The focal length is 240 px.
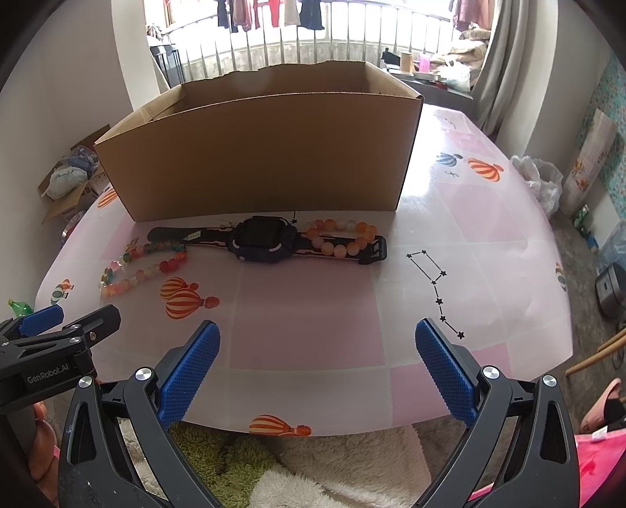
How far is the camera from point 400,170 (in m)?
0.159

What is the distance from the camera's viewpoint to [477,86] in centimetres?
87.3

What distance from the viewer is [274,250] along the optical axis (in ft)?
0.479

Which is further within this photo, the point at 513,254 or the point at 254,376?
the point at 513,254

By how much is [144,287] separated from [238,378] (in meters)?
0.099

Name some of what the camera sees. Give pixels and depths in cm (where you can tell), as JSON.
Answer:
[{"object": "table", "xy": [489, 242], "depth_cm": 16.3}, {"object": "pale orange bead bracelet", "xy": [340, 236]}, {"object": "dark watch", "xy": [262, 240], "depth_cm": 14.8}, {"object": "cardboard box", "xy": [266, 156], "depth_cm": 15.1}]

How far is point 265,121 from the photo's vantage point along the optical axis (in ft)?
0.426

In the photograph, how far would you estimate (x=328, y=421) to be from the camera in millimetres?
95

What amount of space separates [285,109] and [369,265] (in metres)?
0.111

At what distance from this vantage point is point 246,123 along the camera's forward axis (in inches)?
5.11

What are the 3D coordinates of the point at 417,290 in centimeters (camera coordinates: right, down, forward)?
(6.2, 2.2, 13.9)

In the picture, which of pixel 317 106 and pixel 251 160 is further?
pixel 251 160

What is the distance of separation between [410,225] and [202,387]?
6.94 inches

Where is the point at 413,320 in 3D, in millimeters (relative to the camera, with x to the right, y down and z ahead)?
(55, 38, 127)

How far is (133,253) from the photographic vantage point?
160 millimetres

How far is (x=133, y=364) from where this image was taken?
0.105 meters

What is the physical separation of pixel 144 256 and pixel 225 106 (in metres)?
0.131

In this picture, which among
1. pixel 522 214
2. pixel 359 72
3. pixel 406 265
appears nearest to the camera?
pixel 406 265
